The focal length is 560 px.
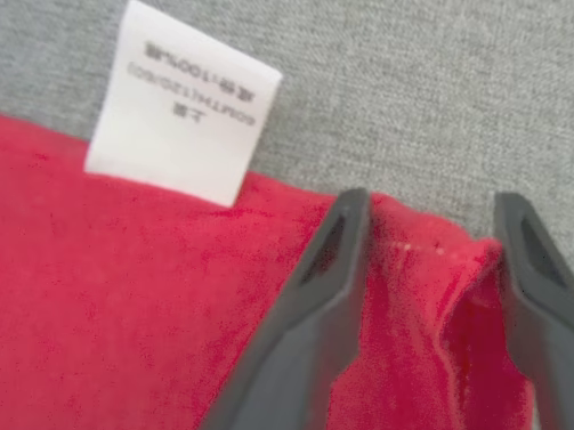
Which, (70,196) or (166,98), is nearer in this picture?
(166,98)

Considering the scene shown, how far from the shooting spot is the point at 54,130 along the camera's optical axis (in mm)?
124

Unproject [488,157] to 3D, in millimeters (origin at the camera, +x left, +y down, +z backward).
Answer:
(-41, -12, -111)

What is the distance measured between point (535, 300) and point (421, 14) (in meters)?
0.073

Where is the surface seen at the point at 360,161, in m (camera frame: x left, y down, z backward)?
(-0.015, -0.011, -0.114)

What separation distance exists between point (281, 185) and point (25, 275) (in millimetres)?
51

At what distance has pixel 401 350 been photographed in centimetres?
10.7

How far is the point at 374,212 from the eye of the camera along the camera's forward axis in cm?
11.2

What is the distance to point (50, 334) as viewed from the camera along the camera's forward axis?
118 mm

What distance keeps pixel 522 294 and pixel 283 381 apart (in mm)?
35

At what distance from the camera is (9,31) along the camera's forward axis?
0.429 feet

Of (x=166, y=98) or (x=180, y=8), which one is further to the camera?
(x=180, y=8)

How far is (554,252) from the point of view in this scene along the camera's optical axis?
85 millimetres

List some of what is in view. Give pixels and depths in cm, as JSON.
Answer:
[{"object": "white hem tag", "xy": [182, 102], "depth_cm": 9.9}]

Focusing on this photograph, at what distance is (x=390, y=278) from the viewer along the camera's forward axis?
0.107 meters

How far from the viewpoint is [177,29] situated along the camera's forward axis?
91 mm

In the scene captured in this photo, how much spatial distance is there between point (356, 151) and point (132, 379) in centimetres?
5.9
